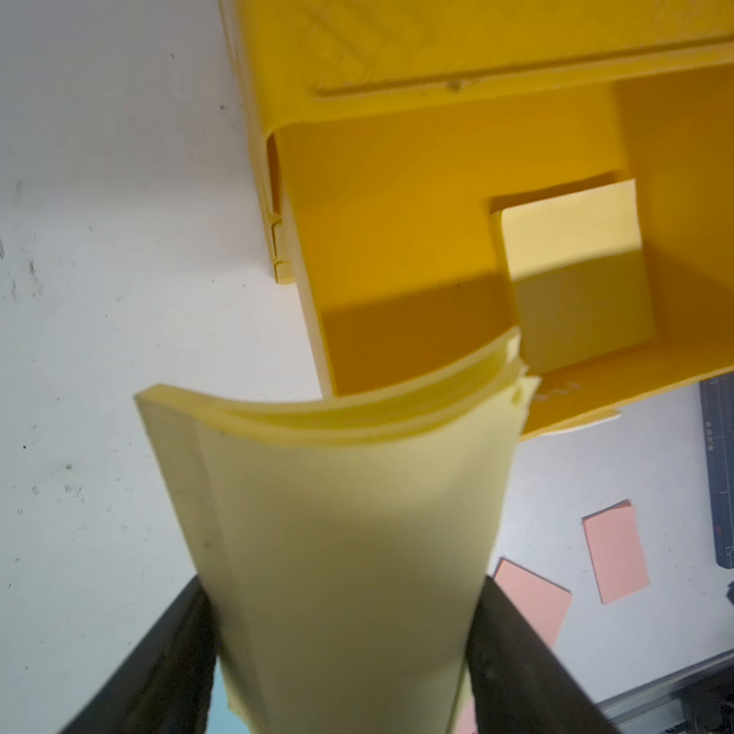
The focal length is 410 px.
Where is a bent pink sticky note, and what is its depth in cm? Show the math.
Pixel: (610, 528)
Endpoints: (607, 509), (626, 595)
Size in the image = sqrt((626 - 607)^2 + (595 - 509)^2) = 88 px
Actual size ≈ 7.9 cm
Depth = focal length * actual size / size in the image = 410 * 7.9 / 88 = 36.8 cm
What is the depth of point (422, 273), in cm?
19.4
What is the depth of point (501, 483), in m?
0.080
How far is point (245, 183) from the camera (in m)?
0.334
